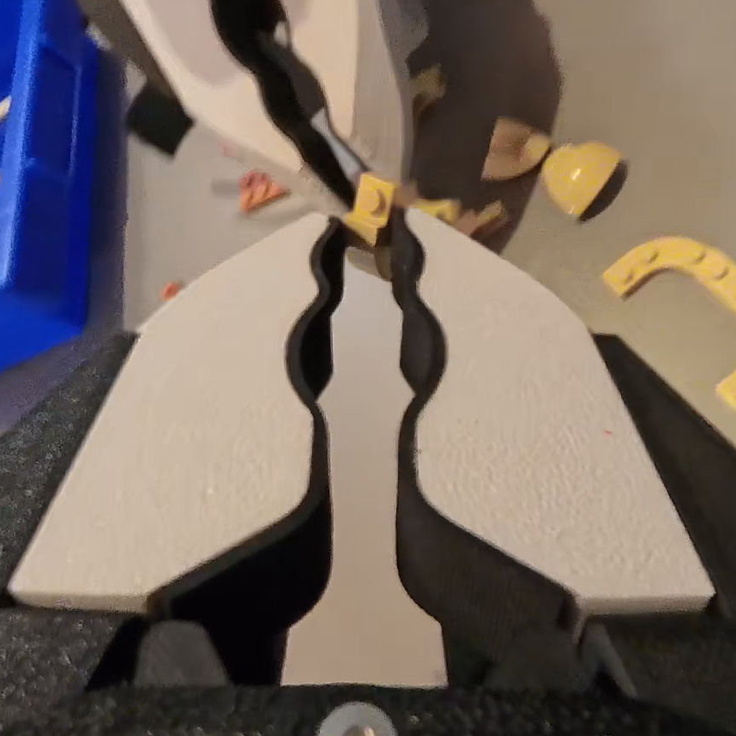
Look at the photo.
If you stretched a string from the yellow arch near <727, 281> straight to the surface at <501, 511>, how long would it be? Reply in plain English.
A straight line from the yellow arch near <727, 281> to the surface at <501, 511> would be 12.4 cm long.
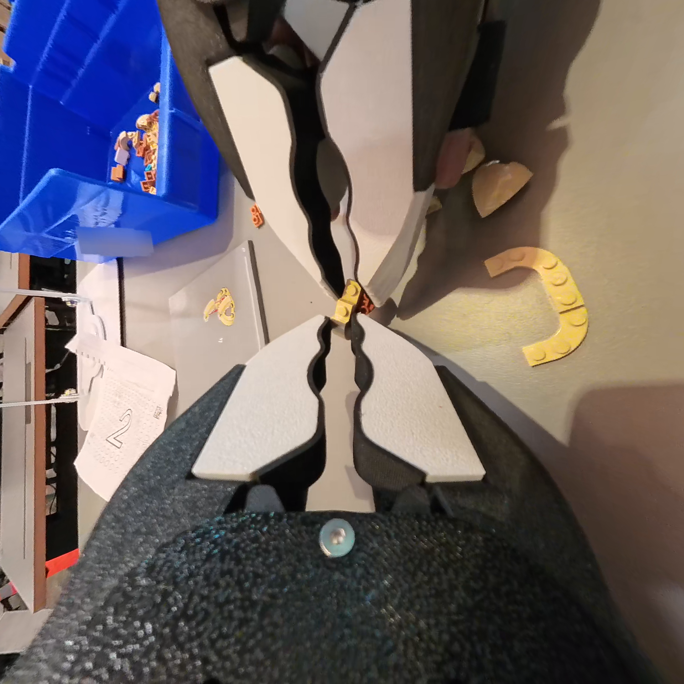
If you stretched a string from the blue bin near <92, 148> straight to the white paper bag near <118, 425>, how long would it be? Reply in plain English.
A straight line from the blue bin near <92, 148> to the white paper bag near <118, 425> would be 36.3 cm long.
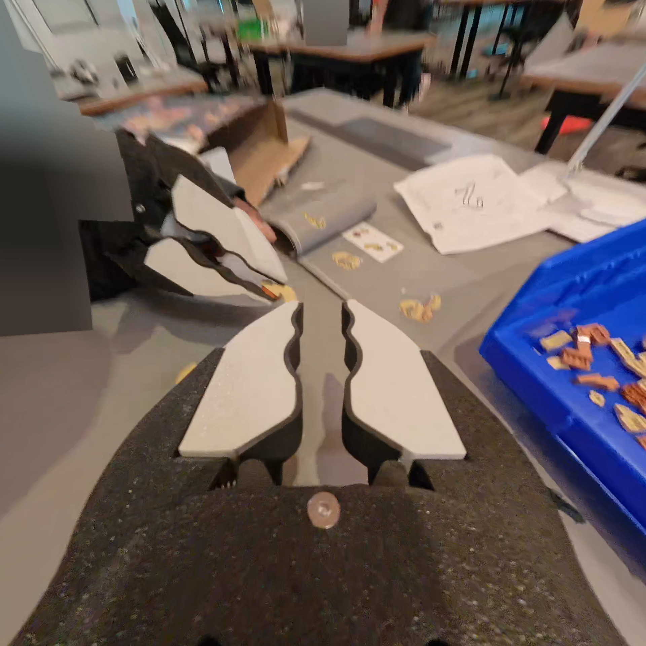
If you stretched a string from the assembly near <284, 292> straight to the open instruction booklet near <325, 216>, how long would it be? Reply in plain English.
A straight line from the assembly near <284, 292> to the open instruction booklet near <325, 216> would be 16.4 cm long.
